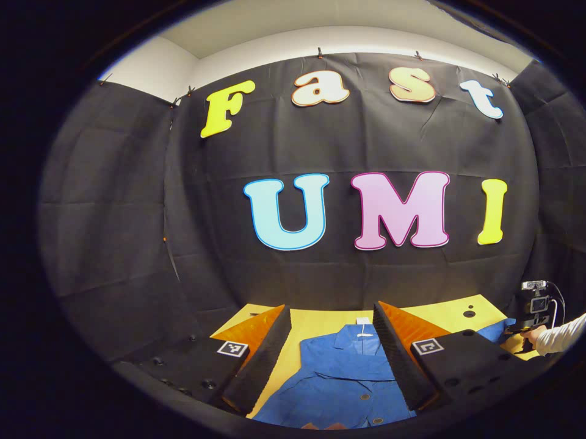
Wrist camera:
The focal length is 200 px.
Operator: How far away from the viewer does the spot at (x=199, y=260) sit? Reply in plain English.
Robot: Its depth is about 0.867 m.
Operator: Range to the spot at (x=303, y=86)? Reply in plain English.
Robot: Around 0.636 m.
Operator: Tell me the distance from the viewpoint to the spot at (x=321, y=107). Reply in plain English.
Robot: Depth: 0.632 m.
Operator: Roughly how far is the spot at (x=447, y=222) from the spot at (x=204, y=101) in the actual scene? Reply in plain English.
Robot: ~1.296 m
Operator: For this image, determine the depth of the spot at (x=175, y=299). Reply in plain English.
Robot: I'd estimate 0.800 m.
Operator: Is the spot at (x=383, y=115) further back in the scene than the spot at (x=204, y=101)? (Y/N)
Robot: N
